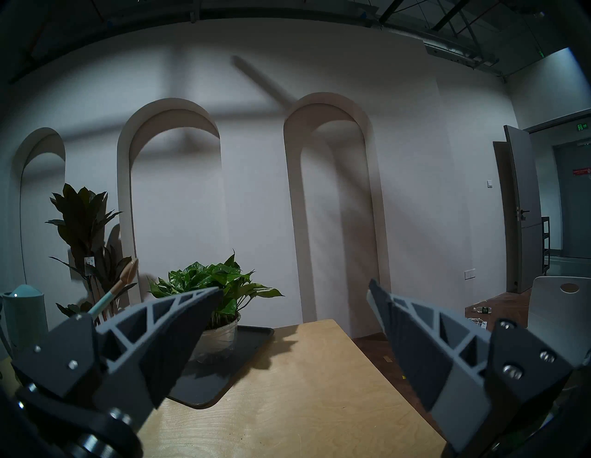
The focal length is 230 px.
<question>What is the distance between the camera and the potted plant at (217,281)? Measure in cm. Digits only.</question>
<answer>57.2</answer>
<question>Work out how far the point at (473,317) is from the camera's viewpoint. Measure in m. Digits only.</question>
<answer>1.987</answer>
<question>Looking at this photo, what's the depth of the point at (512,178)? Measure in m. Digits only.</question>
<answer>2.399</answer>
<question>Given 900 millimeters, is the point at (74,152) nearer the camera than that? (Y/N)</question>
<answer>N</answer>
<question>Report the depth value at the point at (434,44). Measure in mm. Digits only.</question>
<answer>2228</answer>
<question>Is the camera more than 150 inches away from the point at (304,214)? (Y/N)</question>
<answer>N</answer>
